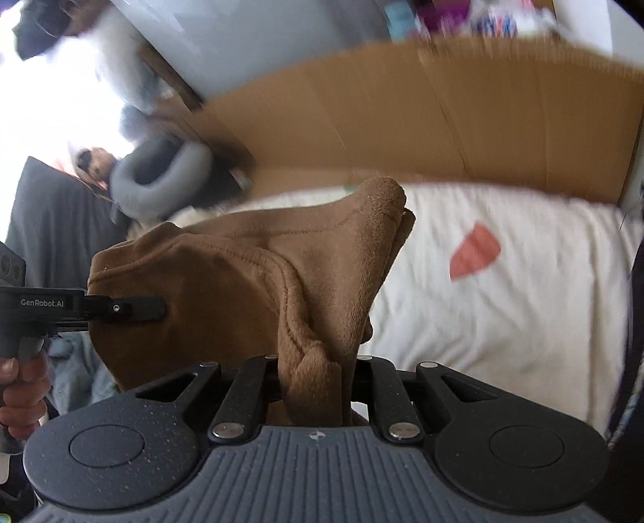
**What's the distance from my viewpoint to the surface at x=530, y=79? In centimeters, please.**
around 18.2 cm

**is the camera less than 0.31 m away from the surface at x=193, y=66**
no

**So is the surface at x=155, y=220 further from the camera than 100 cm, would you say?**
no

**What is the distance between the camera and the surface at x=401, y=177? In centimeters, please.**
around 44.7 cm

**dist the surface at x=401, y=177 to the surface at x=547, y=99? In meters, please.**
around 0.273 m

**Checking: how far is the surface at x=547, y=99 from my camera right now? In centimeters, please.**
around 18.9 cm

